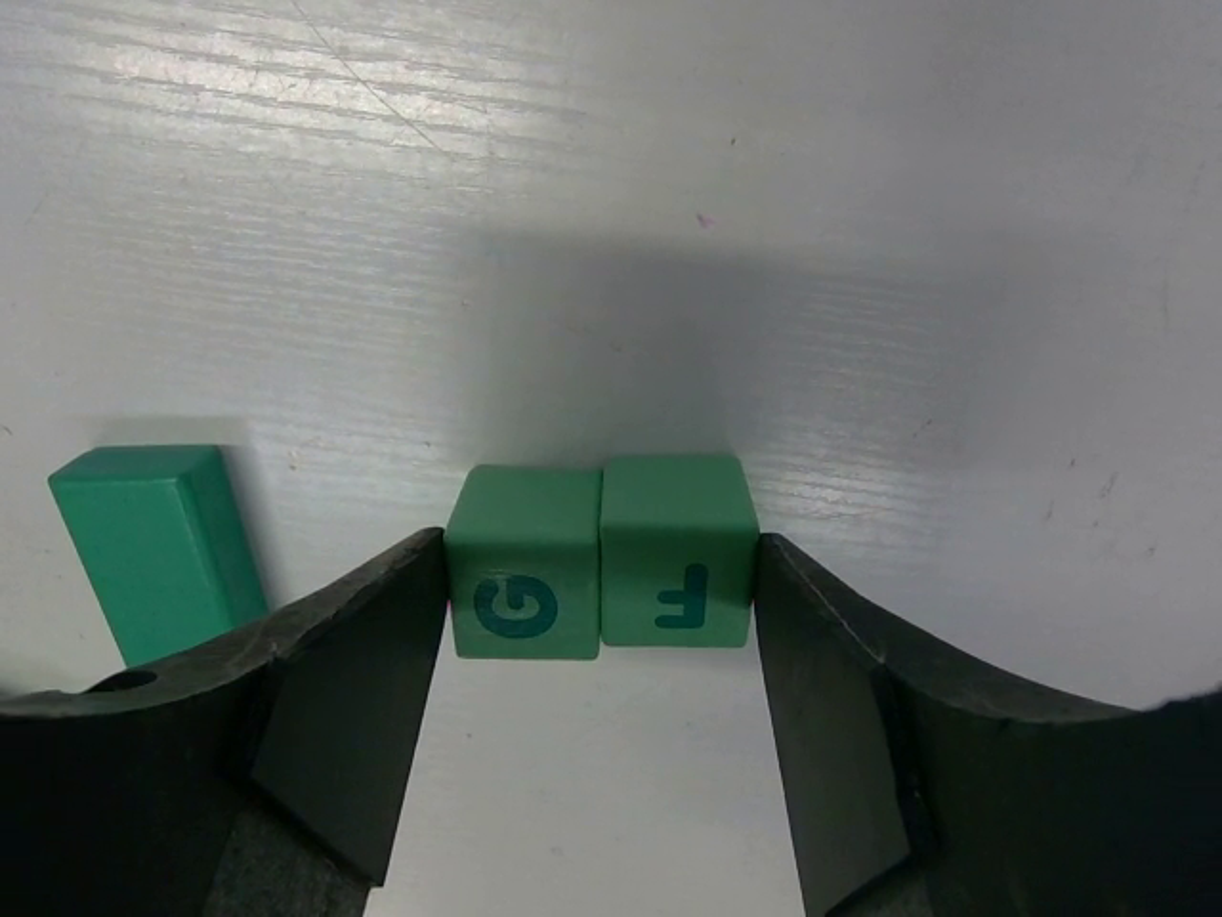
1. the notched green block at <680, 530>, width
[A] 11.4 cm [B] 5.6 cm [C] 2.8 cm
[C]
